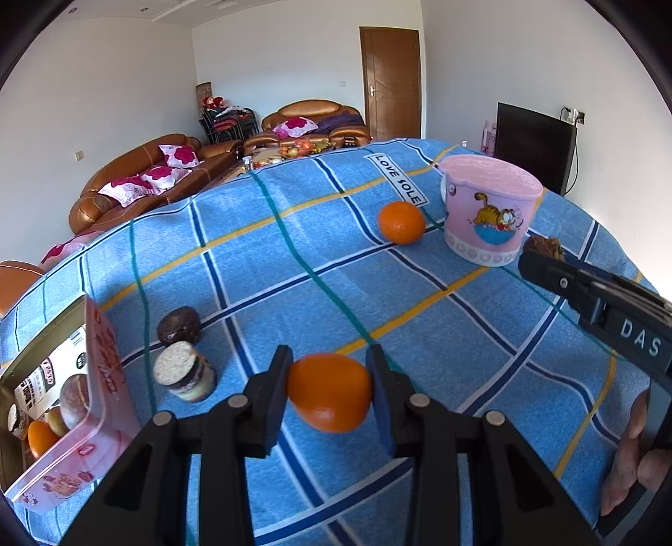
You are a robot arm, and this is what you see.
Give the depth of the spot at pixel (181, 181) relative to the camera. No need to be exact.

Approximately 1.9 meters.

Seen from the camera, which is farther off, the spot at pixel (310, 118) or the spot at pixel (244, 423)?

The spot at pixel (310, 118).

How far back from the lens is the spot at pixel (282, 71)? No need to be exact.

Approximately 2.7 meters.

How far is the spot at pixel (261, 179) located from the spot at pixel (181, 181)? No need to be exact.

Approximately 2.2 meters.

Depth estimate for the spot at pixel (347, 119), please. No need to be exact.

Approximately 2.7 meters.

